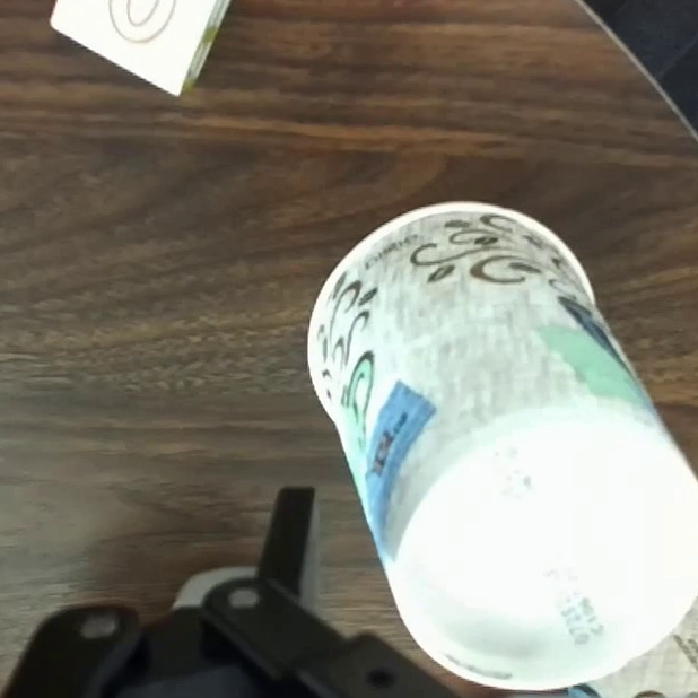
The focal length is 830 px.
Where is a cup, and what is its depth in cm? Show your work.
Pixel: (537, 512)
Opposite edges: (367, 519), (633, 375)
Size in the image = sqrt((633 - 367)^2 + (519 - 375)^2) = 302 px
Physical size: about 5.8 cm
Distance from the camera = focal length * physical size / size in the image = 830 * 5.8 / 302 = 15.9 cm
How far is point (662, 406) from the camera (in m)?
0.271
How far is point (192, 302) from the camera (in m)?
0.244
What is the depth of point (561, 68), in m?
0.223
